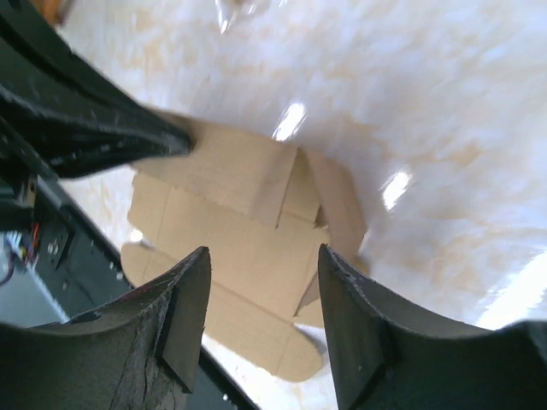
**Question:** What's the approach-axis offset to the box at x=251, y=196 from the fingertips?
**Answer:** 55 millimeters

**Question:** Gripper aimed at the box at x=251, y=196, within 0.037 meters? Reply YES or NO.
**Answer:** YES

